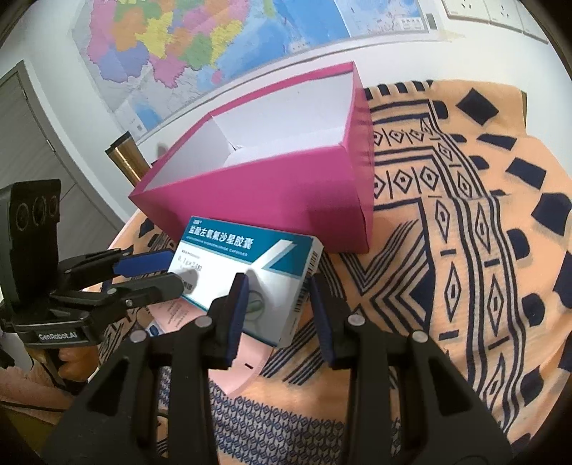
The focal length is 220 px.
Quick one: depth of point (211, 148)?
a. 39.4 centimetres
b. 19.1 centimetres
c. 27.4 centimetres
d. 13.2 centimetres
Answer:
a.
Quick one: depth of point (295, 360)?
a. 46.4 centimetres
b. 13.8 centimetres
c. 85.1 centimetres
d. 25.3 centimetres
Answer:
b.
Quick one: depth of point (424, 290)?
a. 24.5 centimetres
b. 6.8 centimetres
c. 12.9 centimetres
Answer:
c.
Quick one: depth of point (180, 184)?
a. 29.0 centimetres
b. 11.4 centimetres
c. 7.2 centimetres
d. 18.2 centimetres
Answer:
d.
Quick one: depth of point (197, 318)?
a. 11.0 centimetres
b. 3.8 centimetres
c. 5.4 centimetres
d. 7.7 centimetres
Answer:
d.
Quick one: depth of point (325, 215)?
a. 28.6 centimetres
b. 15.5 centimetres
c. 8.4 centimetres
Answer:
b.
